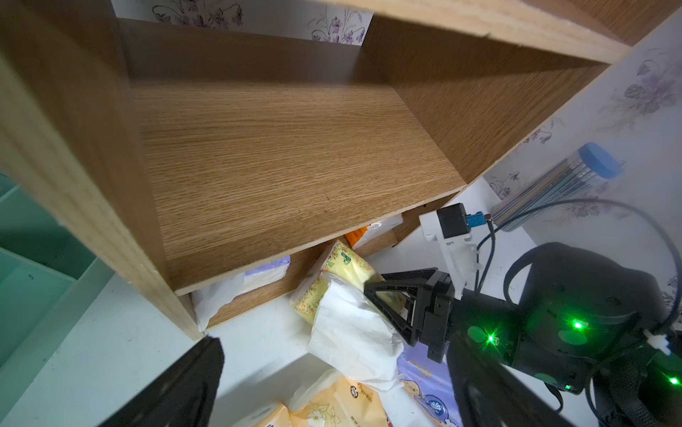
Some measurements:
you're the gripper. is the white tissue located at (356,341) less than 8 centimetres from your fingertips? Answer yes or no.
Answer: No
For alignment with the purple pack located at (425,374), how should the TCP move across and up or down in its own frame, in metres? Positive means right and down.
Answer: [+0.10, +0.20]
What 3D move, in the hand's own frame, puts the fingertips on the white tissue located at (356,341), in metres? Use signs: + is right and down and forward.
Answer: [+0.02, +0.15, +0.11]
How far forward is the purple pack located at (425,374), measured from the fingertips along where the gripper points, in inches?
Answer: 4
